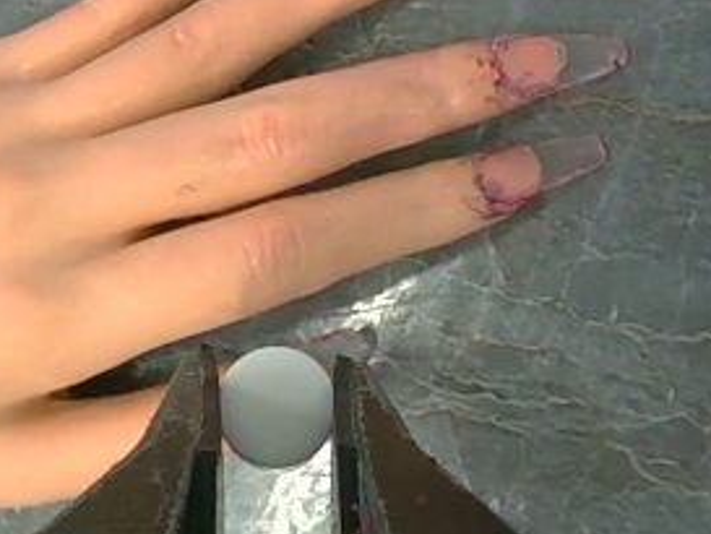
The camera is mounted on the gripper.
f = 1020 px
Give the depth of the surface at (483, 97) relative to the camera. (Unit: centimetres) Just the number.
17.0

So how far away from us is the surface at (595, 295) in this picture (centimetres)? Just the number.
17.7

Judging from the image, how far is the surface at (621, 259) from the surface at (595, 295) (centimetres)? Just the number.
0.8

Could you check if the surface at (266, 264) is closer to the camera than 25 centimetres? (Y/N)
Y.

